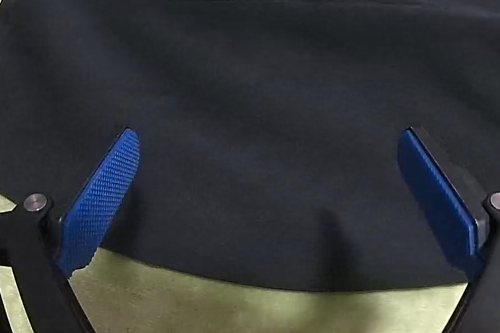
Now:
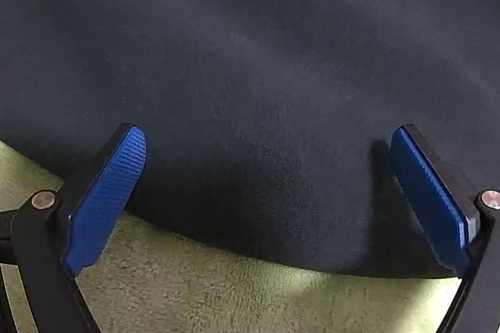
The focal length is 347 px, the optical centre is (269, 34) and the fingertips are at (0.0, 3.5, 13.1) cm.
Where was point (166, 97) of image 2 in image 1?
[158, 178]
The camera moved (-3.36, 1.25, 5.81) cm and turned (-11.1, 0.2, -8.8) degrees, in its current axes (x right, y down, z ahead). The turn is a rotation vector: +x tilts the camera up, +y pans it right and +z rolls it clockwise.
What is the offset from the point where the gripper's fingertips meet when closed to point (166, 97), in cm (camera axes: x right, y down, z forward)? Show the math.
In image 1: (158, 178)
Lens distortion: too large to triangulate
Depth ~ 12.1 cm
Right of the camera = (x - centre x) * depth / focal length = (166 - 269) * 12.1 / 347 = -3.6 cm
Down from the camera = (y - centre y) * depth / focal length = (97 - 34) * 12.1 / 347 = 2.2 cm
Offset = (right, down, depth) - fingertips = (-3.6, 2.2, 12.1) - (0.0, 3.5, 13.1) = (-3.6, -1.3, -1.0) cm
Would closing now pinch that exact spot? maybe
